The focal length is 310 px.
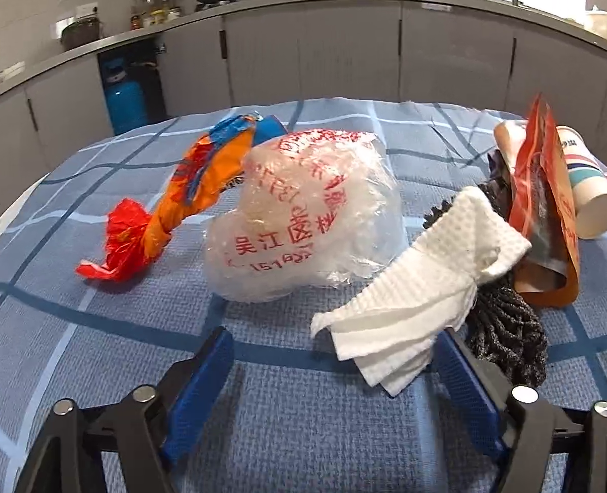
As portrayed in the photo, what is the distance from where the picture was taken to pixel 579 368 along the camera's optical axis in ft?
0.35

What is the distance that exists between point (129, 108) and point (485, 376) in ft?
6.18

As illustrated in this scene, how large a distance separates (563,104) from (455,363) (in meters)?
1.31

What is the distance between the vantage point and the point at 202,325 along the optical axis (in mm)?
159

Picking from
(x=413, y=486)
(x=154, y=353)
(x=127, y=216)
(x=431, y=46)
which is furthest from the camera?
(x=431, y=46)

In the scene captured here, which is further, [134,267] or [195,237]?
[195,237]

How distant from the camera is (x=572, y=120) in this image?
80.7cm

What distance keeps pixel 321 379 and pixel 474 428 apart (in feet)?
0.25

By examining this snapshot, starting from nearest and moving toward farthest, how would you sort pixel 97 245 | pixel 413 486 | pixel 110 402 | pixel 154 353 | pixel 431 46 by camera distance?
pixel 413 486
pixel 110 402
pixel 154 353
pixel 97 245
pixel 431 46

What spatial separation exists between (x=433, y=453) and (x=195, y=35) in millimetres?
1752

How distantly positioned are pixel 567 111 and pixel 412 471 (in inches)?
53.11

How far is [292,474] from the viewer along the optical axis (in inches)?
3.81

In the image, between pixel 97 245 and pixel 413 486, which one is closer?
pixel 413 486

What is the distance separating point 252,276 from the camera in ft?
0.43

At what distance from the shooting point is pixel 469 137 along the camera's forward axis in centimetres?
32.8

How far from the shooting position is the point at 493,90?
920 mm

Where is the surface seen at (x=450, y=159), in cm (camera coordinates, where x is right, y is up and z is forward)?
(14.5, 8.8, 28.0)

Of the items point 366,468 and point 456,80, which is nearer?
point 366,468

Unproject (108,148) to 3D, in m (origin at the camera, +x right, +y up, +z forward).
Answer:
(-0.314, 0.155, 0.410)

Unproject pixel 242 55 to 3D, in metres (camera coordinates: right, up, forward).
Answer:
(-0.309, 0.896, 1.264)

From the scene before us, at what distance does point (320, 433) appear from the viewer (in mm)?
111

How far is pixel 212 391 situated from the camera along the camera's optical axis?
0.09m

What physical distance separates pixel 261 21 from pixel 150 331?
55.96 inches
